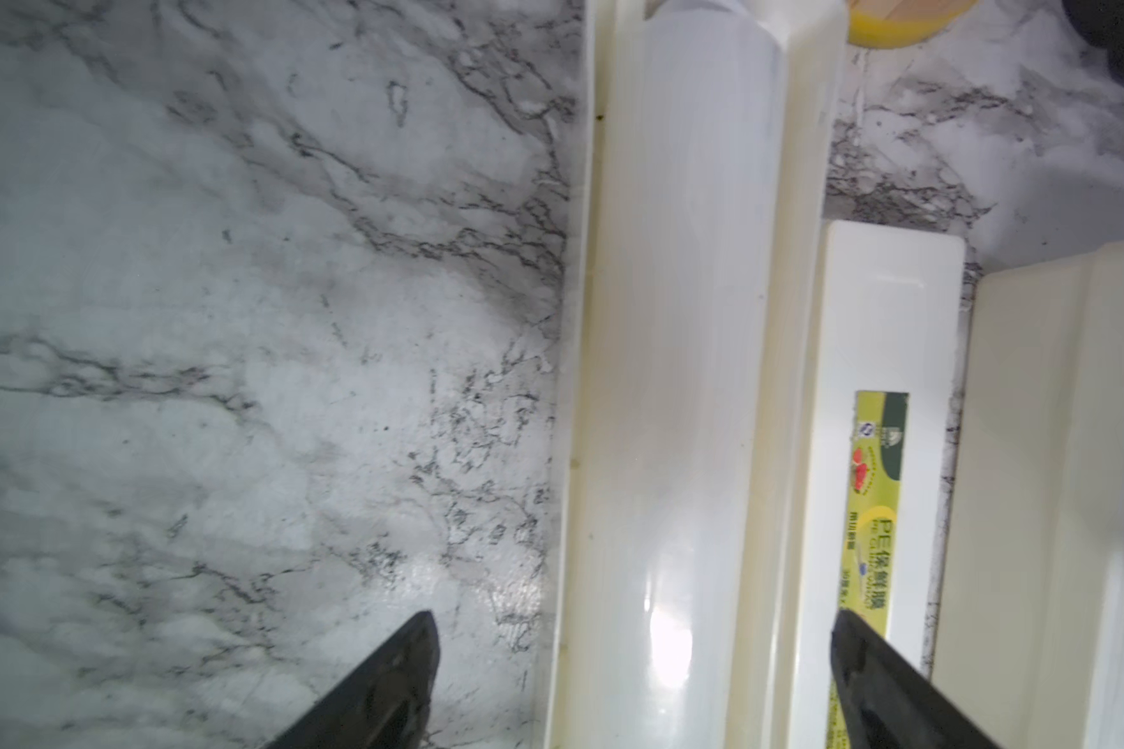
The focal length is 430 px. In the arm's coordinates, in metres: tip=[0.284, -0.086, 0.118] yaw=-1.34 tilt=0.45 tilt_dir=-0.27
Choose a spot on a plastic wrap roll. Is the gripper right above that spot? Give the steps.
Plastic wrap roll: pixel (694, 136)
Where the gripper would land: (572, 486)
Offset right in the picture ≈ 0.027 m
Offset up in the picture ≈ 0.114 m
Picture right, in the arm's axes = (cos(yaw), sin(yaw)) = (cos(-1.34), sin(-1.34)) = (0.229, -0.973)
Picture up, in the arm's axes = (-sin(yaw), cos(yaw)) = (0.973, 0.229)
Move = offset right × picture right + offset up × picture up = 0.027 × (0.229, -0.973) + 0.114 × (0.973, 0.229) = (0.117, 0.000) m
New position = tip + move = (0.284, -0.086) + (0.117, 0.000) = (0.401, -0.086) m
Length of the move = √(0.117² + 0.000²) = 0.117 m
Lined up (within 0.02 m)? 0.117 ≥ 0.02, so no
